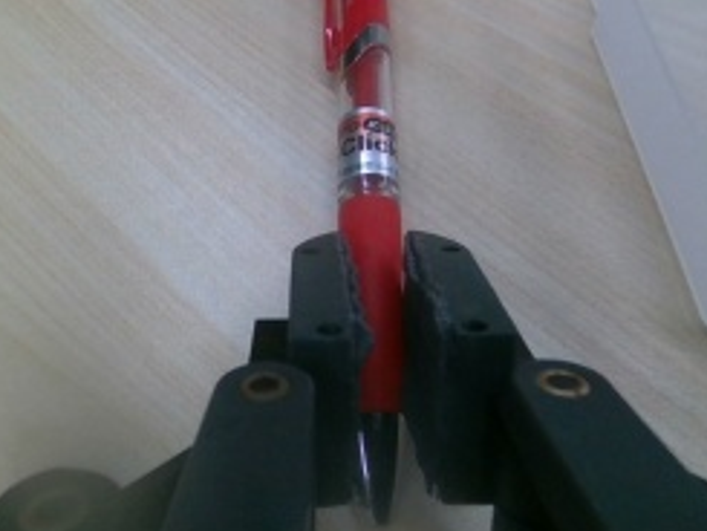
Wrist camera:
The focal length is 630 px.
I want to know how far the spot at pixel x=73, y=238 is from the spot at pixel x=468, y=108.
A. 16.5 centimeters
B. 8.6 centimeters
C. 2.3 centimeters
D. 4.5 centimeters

B. 8.6 centimeters

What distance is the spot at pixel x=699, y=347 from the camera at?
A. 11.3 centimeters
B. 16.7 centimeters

A. 11.3 centimeters

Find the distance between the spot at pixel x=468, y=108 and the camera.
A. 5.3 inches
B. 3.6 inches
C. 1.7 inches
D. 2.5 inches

A. 5.3 inches

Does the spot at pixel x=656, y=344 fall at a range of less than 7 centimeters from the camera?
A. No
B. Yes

A. No

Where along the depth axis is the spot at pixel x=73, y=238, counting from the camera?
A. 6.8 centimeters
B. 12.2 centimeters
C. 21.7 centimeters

B. 12.2 centimeters

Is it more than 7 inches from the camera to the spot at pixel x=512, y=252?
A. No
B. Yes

A. No

